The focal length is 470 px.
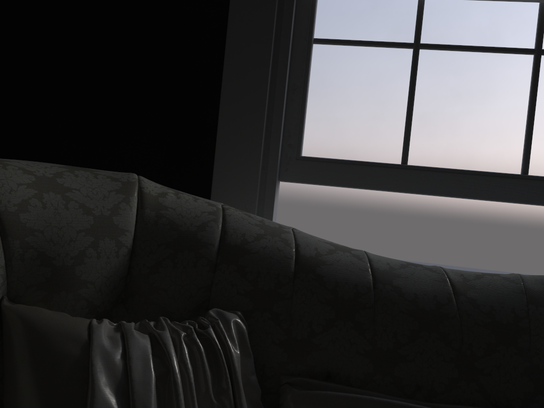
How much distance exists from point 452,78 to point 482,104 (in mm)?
147

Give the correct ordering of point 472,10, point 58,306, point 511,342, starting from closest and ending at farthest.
point 58,306
point 511,342
point 472,10

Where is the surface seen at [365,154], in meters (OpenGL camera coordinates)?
(0.36, 0.22, -1.80)

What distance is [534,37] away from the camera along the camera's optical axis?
67.4 inches

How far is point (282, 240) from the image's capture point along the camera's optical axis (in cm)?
127

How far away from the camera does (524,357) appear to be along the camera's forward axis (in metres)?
1.10

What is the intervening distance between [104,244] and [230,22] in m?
1.06

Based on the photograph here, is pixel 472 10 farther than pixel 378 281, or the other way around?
pixel 472 10

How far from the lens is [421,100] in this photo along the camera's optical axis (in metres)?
1.77

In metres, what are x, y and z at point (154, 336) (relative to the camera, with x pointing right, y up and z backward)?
(-0.25, -0.26, -1.00)

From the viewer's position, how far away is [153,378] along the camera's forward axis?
0.88 m

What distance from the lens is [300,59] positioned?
181cm

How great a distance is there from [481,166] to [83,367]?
4.90 feet

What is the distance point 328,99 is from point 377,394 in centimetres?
113

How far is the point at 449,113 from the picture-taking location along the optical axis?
69.1 inches

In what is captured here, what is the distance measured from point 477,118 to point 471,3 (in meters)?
0.43

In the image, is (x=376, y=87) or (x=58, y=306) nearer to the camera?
(x=58, y=306)

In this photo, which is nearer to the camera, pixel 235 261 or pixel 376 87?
pixel 235 261

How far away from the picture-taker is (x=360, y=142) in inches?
70.9

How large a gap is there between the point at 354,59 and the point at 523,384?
125cm

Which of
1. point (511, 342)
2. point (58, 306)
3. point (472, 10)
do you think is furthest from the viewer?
point (472, 10)

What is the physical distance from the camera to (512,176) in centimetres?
170

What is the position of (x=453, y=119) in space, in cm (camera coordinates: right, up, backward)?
(68, 35, -175)
